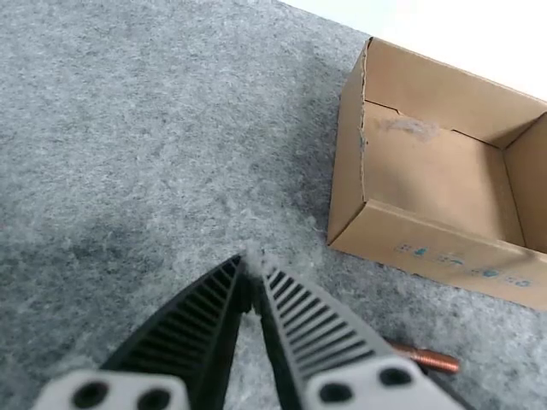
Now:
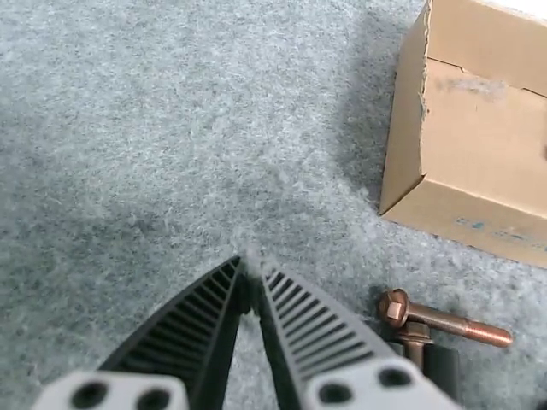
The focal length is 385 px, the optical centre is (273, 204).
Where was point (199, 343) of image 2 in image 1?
on the gripper
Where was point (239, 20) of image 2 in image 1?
[192, 56]
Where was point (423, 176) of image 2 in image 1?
[365, 202]
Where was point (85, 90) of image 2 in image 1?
[25, 112]
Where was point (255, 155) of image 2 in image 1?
[203, 183]
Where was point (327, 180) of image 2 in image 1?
[275, 209]
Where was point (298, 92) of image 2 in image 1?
[248, 125]
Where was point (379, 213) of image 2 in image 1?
[326, 243]
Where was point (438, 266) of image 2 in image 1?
[384, 294]
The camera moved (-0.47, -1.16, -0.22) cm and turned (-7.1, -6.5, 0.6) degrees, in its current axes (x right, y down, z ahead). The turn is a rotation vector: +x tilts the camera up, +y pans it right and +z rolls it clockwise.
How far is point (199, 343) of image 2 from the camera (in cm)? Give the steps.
In image 1: it moves with the camera, so can't triangulate
Estimated depth ≈ 9.3 cm
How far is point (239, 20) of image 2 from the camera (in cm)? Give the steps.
In image 1: (192, 56)
Lens distortion: small
Without the rotation = (192, 56) rotated by (7.1, 6.5, -0.6) degrees = (232, 2)
Parallax in y = 2 - 20 = -18 px
Pixels from centre = 2 - 204 = -202 px
Depth = (focal length · move down - pixels from centre · move ahead) / parallax = (385 · (-1.16) - (-202) · (-0.22)) / (-18) = (-446.6 - 44.44) / (-18) = -491.04 / (-18) = 27.3 cm
